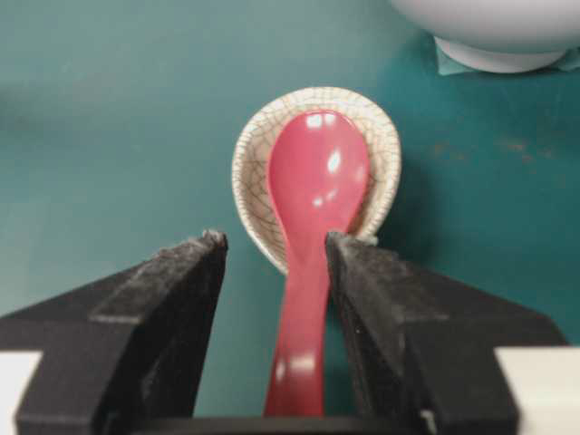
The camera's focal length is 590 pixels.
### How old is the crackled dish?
The photo can't show how old the dish is.

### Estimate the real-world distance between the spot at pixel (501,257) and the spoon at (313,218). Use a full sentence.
In the real scene, the spot at pixel (501,257) and the spoon at (313,218) are separated by 0.070 m, point to point.

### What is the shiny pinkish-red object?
It is a spoon.

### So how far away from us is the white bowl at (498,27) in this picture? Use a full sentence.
The distance between the lens and the white bowl at (498,27) is 0.214 m.

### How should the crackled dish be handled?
Gently, without knocking or dropping it.

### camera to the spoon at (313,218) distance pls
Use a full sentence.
From the look of it, the spoon at (313,218) is 0.211 m from the camera.

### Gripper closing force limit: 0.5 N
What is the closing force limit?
0.5 N

